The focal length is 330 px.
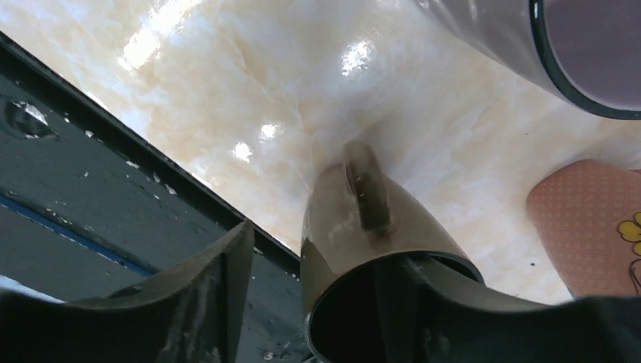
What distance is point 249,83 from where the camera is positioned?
149mm

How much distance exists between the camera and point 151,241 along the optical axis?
7.56 inches

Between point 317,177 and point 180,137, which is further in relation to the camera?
point 317,177

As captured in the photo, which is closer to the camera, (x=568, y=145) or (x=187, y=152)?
(x=187, y=152)

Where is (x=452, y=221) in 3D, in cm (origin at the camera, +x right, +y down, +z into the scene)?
(8.8, 2.5, 21.7)

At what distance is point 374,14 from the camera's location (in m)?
0.138

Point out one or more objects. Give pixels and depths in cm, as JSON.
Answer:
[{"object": "brown mug", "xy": [355, 219], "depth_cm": 13.1}, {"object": "black rail", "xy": [75, 189], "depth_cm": 16.7}]

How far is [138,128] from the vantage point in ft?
0.510

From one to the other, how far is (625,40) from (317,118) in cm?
11.4

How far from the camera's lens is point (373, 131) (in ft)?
0.561

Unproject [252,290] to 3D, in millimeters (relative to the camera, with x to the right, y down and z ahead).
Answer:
(-47, 75, 227)

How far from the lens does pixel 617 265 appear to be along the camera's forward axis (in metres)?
0.147

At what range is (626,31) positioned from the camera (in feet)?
0.326

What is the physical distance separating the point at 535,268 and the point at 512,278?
0.064ft

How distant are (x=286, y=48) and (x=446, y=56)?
0.074 meters

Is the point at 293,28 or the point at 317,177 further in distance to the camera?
the point at 317,177

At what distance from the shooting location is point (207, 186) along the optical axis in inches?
7.03

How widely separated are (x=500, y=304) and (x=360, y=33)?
0.397 ft
